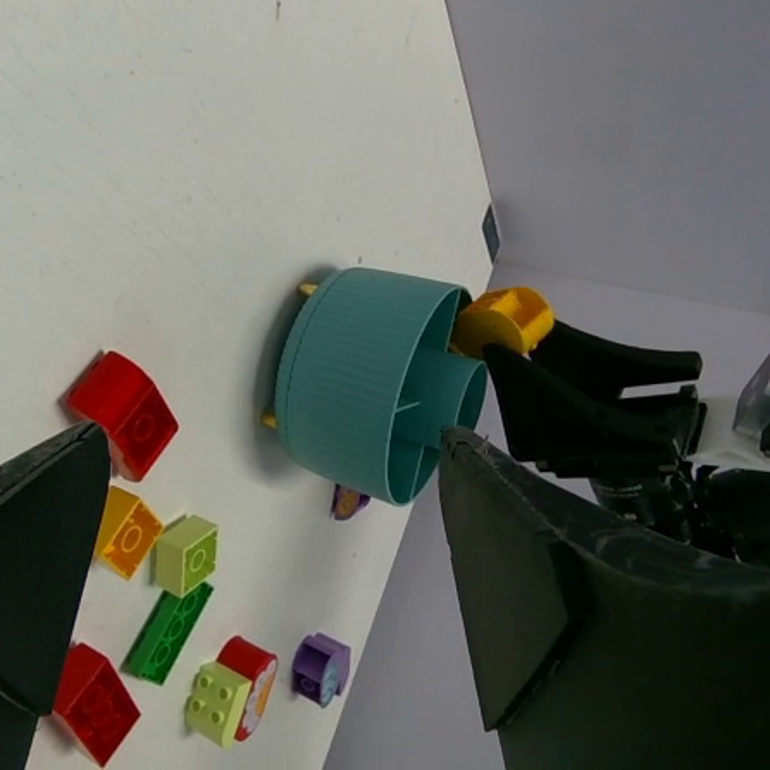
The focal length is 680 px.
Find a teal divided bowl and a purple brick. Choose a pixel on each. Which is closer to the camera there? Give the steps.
Teal divided bowl: at (371, 386), depth ≈ 38.8 cm
Purple brick: at (321, 662), depth ≈ 60.5 cm
Compare the depths: 38.8 < 60.5
Answer: teal divided bowl
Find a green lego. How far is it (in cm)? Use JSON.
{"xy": [157, 648], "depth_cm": 38.8}
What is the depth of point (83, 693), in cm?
32.3
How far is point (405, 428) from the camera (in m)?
0.442
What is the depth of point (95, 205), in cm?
28.0
